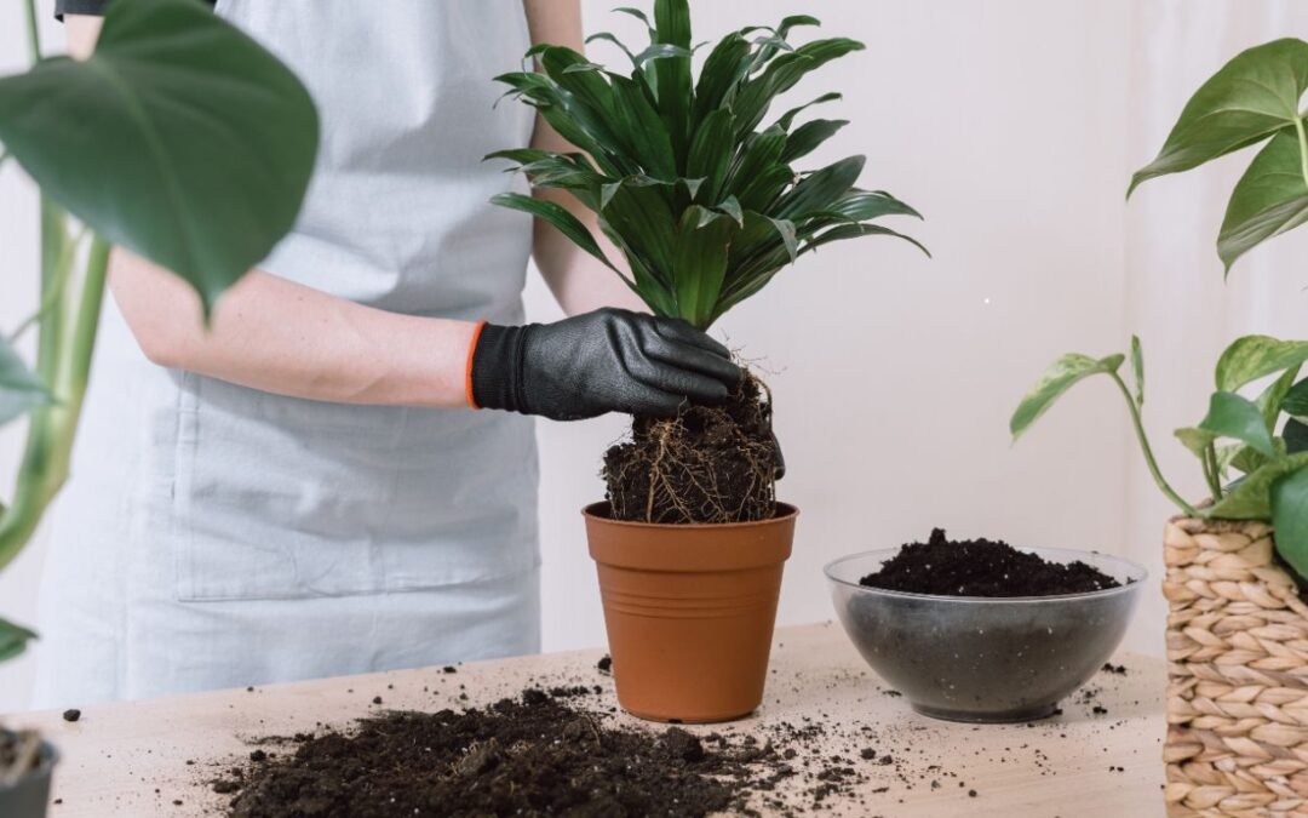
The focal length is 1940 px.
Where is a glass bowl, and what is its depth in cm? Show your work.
Position in the image: (985, 638)
Edges: (847, 633), (1122, 638)
Size in the image = √((1122 - 847)² + (638 - 633)²) = 275 px
Physical size ≈ 17.2 cm
Distance = focal length · physical size / size in the image = 1940 · 17.2 / 275 = 121.3 cm
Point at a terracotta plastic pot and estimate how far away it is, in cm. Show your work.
Position in the image: (689, 612)
Edges: (689, 526), (689, 722)
Size in the image = 722 - 526 = 196 px
Physical size ≈ 12.6 cm
Distance = focal length · physical size / size in the image = 1940 · 12.6 / 196 = 124.7 cm
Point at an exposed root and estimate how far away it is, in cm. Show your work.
Position in the image: (699, 463)
Edges: (608, 493), (773, 440)
Size in the image = √((773 - 608)² + (493 - 440)²) = 173 px
Physical size ≈ 11.1 cm
Distance = focal length · physical size / size in the image = 1940 · 11.1 / 173 = 124.5 cm
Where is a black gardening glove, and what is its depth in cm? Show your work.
Position in the image: (600, 366)
Edges: (471, 370), (738, 366)
Size in the image = √((738 - 471)² + (370 - 366)²) = 267 px
Physical size ≈ 18.4 cm
Distance = focal length · physical size / size in the image = 1940 · 18.4 / 267 = 133.7 cm
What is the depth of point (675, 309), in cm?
130.9
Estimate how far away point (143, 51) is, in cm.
74.7
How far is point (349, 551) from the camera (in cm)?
153.3
